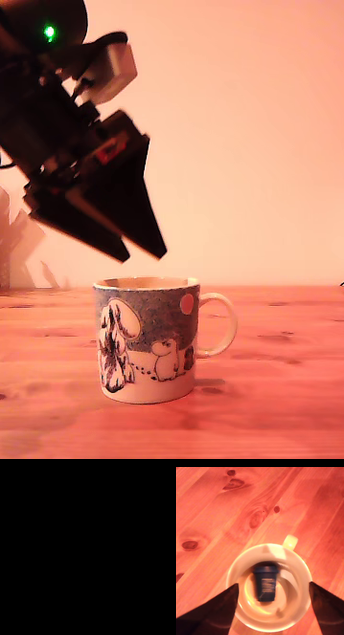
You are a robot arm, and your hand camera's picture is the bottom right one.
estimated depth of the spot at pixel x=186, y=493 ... 0.277 m.
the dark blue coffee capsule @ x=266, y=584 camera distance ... 0.194 m.
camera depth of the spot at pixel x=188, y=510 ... 0.267 m.
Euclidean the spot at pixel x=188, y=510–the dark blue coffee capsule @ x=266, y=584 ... 0.181 m.
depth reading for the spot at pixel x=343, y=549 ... 0.247 m.
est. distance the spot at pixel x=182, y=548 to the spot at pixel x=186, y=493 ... 0.101 m.
